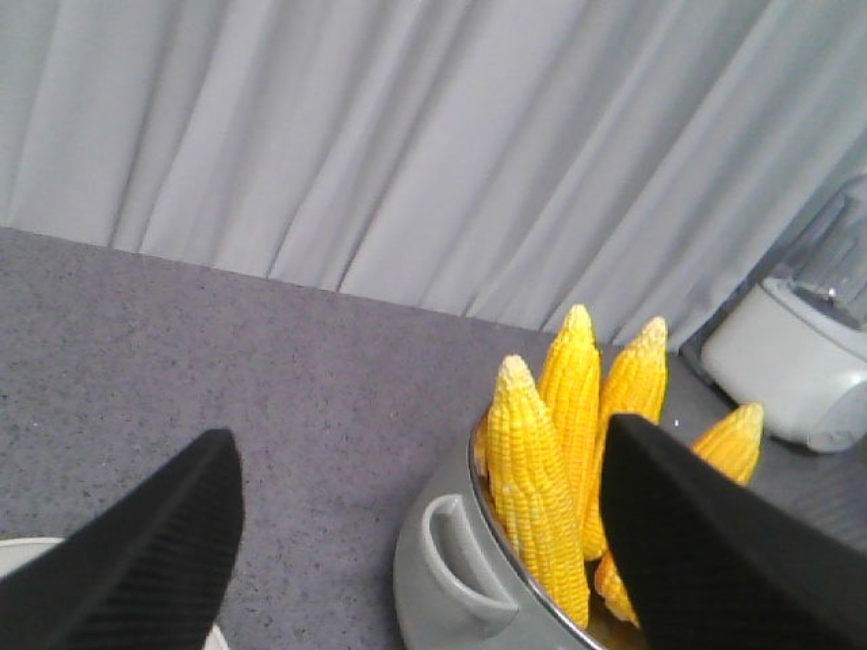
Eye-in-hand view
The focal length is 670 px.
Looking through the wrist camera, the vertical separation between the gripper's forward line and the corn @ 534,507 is 0.18 metres down.
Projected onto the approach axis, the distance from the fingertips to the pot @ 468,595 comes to 0.15 metres.
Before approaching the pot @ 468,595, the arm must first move 0.03 metres right and 0.19 metres down.
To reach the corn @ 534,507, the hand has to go right.
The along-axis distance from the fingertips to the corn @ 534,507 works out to 0.20 metres.
